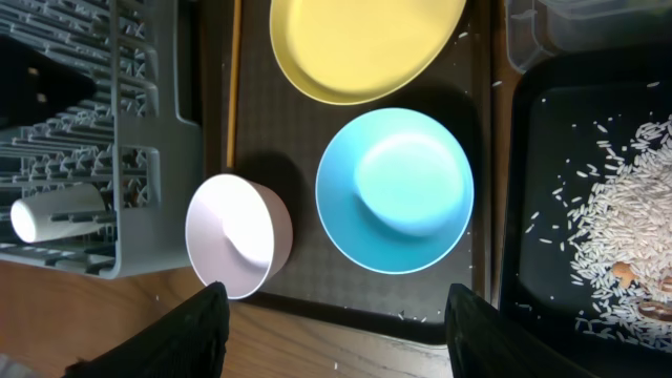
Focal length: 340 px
If I'm the end effector, what's the offset to the yellow plate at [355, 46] from my fingertips? Answer: Shift 1.9 cm right, 5.9 cm up and 25.9 cm forward.
Distance from the end of the fingers to the black tray at [322, 289], please. Answer: It's 24.2 cm.
